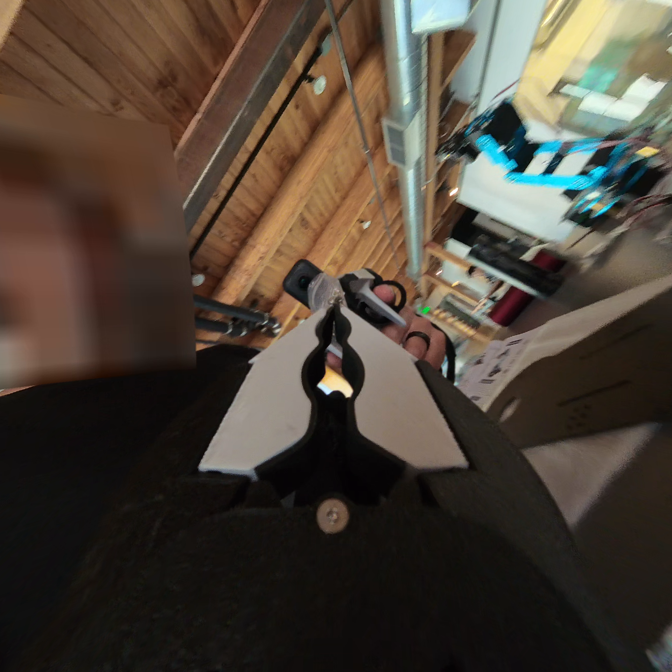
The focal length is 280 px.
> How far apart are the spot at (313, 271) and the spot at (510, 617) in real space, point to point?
31.0 cm
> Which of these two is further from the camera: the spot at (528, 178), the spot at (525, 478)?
The spot at (528, 178)
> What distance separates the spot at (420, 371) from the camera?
9.1 cm
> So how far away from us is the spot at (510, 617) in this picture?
4.0 cm
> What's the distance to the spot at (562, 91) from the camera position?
385.8 cm
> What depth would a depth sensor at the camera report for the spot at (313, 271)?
32.4 cm
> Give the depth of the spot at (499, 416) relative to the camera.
36.3 cm
